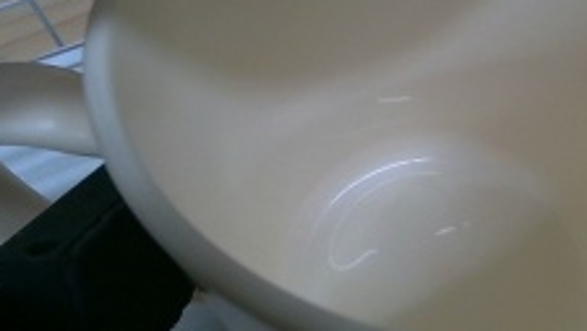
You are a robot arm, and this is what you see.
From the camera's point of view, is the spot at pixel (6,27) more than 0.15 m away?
Yes
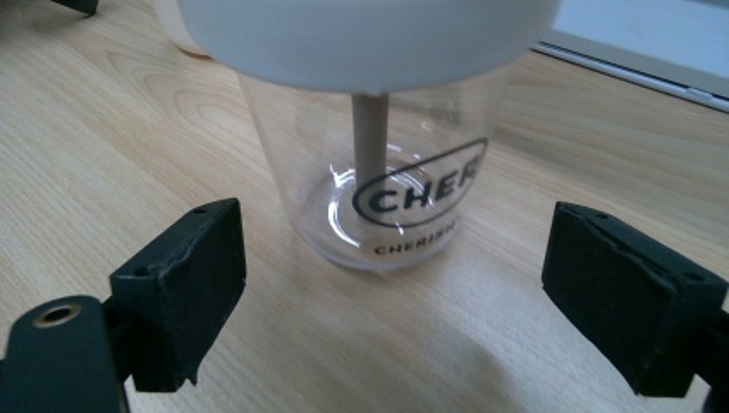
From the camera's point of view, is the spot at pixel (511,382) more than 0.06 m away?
Yes
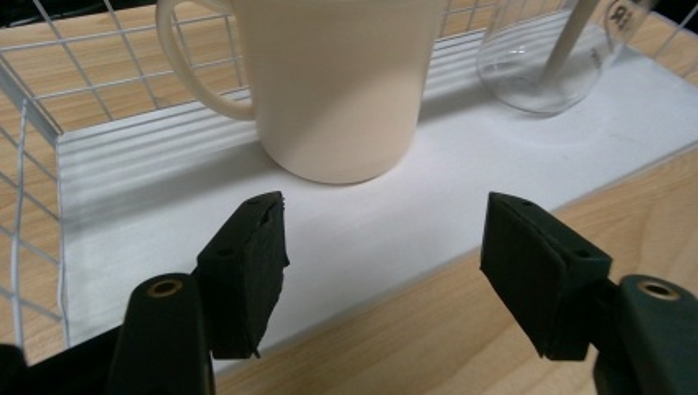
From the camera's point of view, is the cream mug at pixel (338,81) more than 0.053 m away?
Yes
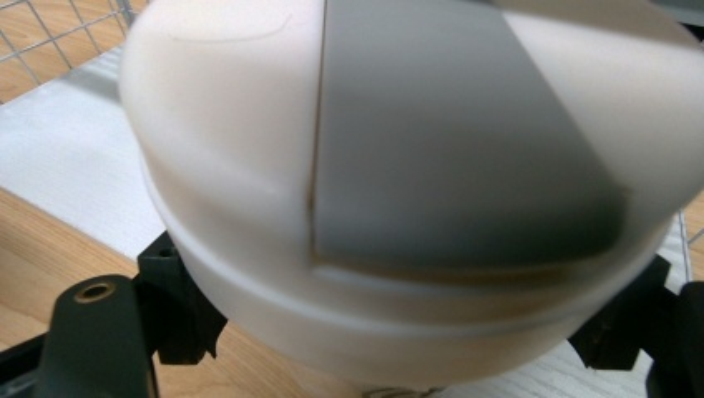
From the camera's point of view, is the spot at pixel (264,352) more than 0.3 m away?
No
